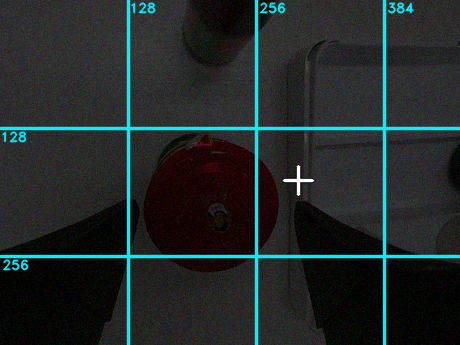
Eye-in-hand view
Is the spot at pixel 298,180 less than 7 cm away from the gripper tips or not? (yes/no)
No
